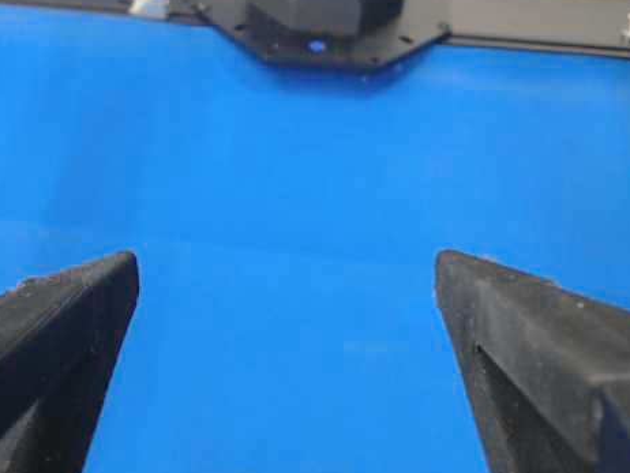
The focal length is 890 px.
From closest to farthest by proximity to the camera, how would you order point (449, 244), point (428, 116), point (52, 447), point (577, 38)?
point (52, 447) < point (449, 244) < point (428, 116) < point (577, 38)

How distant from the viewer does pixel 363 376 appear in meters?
0.48

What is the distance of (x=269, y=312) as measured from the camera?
1.658 ft

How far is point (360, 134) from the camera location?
620 millimetres

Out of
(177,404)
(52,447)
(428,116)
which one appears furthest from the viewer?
(428,116)

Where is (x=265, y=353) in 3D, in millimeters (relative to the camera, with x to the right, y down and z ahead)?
(-27, 64, 485)

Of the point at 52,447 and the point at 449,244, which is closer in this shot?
the point at 52,447

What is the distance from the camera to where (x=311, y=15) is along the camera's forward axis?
663 millimetres

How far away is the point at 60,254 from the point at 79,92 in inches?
6.06

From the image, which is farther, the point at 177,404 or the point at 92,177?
the point at 92,177

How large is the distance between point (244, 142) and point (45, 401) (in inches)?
19.08

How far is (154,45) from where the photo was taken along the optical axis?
0.67m

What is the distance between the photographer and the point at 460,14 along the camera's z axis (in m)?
0.73

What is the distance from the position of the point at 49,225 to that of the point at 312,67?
0.24m

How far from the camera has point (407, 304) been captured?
520 mm

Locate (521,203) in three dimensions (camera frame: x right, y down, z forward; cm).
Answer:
(13.5, -2.1, 58.4)

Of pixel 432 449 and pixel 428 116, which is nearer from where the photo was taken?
pixel 432 449

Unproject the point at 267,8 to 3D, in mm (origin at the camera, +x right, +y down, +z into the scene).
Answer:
(-36, -174, 677)

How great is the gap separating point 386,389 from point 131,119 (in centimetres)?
26.5

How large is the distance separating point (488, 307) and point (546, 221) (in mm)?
467

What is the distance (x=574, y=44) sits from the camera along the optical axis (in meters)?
0.70

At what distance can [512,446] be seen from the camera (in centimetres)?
12.4

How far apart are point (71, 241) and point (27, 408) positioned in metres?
0.43
